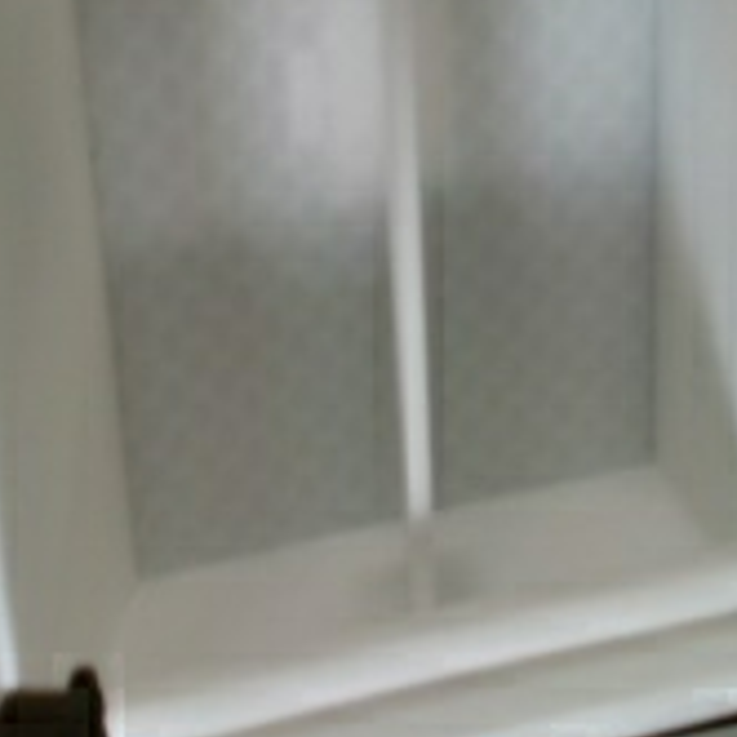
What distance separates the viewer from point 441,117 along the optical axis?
15.4 cm

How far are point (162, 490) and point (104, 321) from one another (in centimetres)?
2.5

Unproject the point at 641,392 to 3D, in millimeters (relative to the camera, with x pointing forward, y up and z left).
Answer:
(167, -3, -66)

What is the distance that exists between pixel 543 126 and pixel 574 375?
3.4 centimetres

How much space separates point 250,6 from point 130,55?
25 millimetres

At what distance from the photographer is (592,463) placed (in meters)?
0.169

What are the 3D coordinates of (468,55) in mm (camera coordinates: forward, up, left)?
(153, 39, -22)

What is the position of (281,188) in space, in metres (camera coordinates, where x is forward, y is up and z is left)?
(0.155, 0.022, 0.019)

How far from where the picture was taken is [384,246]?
0.158 m

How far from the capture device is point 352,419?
163 mm

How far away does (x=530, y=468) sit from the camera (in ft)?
0.551

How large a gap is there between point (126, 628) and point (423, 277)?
0.262ft

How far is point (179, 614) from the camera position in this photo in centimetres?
16.2

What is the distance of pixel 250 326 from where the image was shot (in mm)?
159

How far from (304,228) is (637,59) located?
0.256 ft

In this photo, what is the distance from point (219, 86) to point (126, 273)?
0.100 ft

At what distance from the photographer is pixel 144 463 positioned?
0.532ft

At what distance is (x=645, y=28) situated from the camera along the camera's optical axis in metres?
0.155
